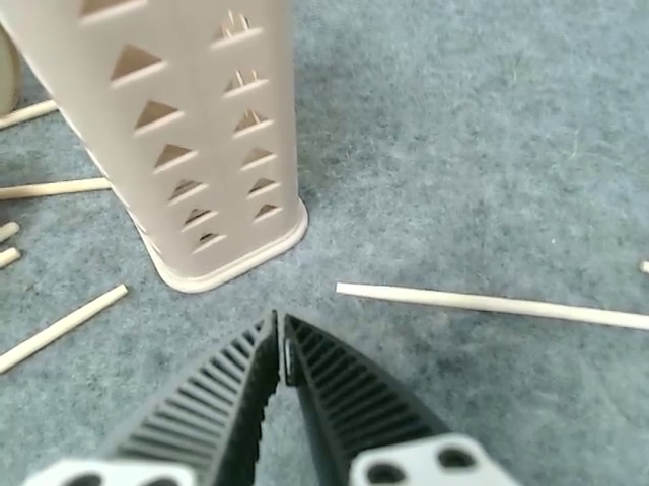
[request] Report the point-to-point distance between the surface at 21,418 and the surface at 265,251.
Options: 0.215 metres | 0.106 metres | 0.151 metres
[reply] 0.106 metres
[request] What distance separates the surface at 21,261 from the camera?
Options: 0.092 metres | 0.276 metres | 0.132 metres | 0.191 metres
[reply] 0.191 metres
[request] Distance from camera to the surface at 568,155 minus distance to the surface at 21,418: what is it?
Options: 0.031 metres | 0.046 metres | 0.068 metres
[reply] 0.046 metres
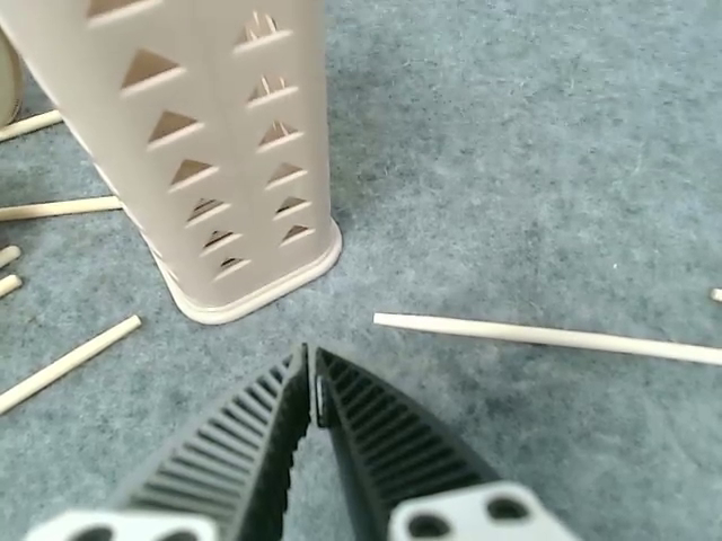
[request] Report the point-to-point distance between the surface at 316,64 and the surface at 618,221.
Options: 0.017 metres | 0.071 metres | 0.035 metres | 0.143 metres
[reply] 0.143 metres
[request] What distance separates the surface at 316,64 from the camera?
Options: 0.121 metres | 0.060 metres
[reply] 0.121 metres
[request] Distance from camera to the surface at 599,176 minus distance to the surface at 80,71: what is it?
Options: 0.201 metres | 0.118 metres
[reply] 0.118 metres
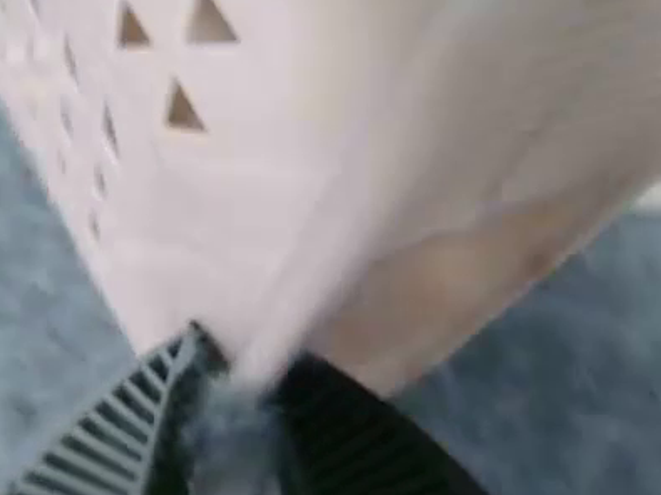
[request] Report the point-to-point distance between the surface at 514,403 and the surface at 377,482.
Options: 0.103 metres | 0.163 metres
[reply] 0.103 metres
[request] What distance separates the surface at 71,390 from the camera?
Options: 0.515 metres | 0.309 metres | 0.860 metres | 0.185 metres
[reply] 0.185 metres
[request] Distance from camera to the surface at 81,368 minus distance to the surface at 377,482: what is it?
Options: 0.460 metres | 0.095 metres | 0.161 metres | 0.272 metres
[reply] 0.095 metres
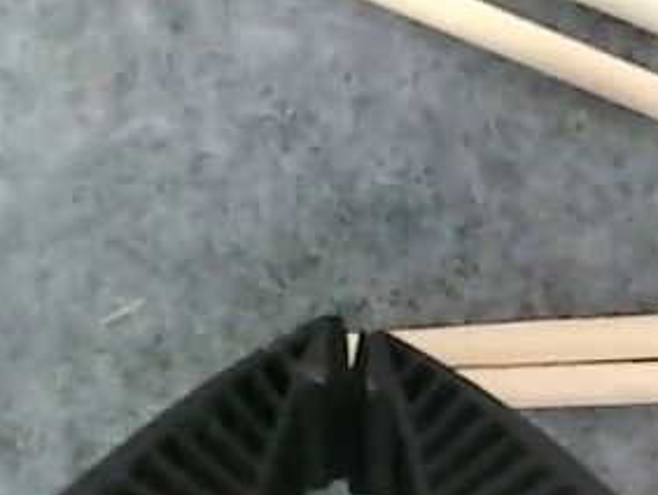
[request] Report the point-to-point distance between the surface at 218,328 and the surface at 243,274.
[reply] 0.008 metres.
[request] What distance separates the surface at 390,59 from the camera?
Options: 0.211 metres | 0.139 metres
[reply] 0.139 metres
